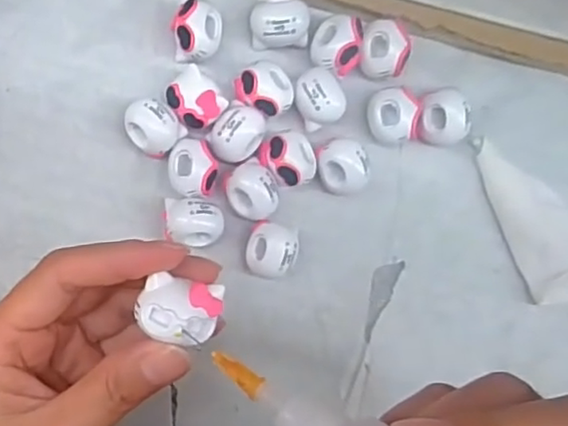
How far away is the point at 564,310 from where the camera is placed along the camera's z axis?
0.338 m

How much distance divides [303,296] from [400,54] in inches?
4.55

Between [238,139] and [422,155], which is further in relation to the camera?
[422,155]

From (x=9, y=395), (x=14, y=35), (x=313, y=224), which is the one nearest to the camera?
(x=9, y=395)

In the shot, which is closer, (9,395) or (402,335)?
(9,395)

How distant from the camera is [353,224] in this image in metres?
0.310

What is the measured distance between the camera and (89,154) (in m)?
0.274

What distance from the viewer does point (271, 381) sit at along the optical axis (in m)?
0.293

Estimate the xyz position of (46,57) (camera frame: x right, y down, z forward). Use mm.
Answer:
(-106, -70, 270)

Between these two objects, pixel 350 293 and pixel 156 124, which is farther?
pixel 350 293

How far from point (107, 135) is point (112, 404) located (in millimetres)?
135

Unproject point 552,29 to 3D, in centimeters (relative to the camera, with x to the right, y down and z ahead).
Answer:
(11.5, -8.2, 32.5)

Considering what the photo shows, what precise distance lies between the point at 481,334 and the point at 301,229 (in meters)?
0.099

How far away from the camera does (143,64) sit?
28.6 cm

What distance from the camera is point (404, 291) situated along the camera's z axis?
31.4cm

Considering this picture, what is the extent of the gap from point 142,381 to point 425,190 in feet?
0.594

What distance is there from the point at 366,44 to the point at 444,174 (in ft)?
0.235

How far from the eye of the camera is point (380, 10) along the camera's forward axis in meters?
0.306

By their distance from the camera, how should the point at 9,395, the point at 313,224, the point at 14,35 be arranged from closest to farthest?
the point at 9,395, the point at 14,35, the point at 313,224

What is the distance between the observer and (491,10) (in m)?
0.317

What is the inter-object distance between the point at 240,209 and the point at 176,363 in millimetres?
109

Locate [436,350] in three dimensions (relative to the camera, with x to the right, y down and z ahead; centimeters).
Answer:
(6.7, 6.5, 31.6)

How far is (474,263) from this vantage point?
327 mm
